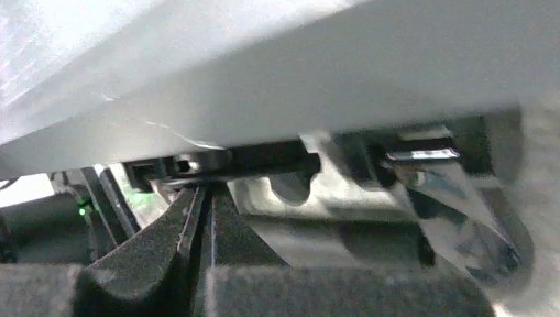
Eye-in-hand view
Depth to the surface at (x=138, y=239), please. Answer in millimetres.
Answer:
91 mm.
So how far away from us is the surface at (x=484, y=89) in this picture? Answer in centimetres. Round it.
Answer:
4 cm.
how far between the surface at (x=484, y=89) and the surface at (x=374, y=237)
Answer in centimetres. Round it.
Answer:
11 cm.
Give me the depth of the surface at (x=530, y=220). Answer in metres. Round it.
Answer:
0.13 m.
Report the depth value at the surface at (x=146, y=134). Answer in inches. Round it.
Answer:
3 in.
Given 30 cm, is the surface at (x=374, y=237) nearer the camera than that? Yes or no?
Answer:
Yes.
